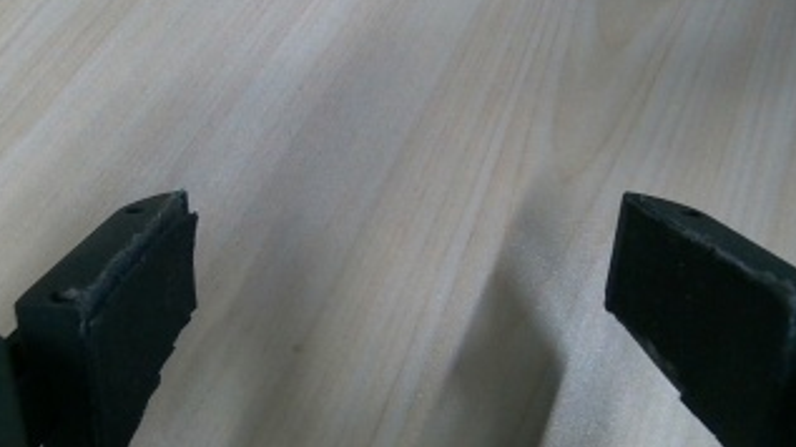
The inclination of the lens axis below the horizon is 70°.
